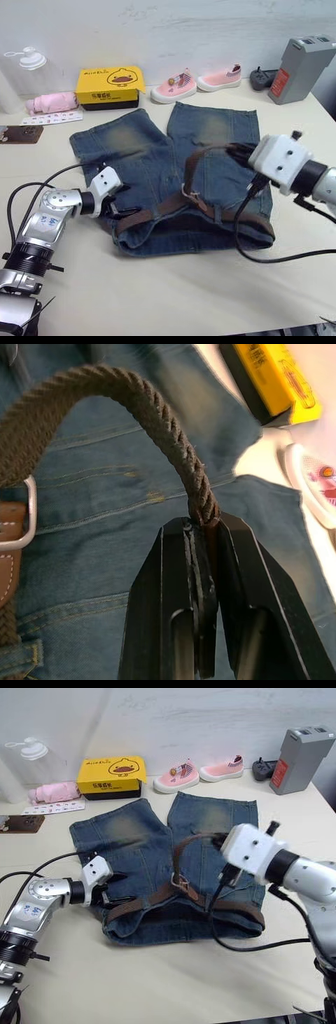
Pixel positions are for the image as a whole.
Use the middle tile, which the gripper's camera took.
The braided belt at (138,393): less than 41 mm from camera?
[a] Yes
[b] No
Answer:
b
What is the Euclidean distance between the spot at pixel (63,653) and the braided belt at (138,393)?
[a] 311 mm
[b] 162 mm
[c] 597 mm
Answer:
b
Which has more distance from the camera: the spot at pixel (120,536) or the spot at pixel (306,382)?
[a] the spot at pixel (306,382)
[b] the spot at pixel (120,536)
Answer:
a
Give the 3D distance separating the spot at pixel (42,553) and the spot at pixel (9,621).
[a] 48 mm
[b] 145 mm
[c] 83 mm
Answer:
a
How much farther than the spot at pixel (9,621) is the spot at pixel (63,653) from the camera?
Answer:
23 mm
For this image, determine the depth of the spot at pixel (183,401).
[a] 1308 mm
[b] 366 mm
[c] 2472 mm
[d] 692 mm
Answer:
b
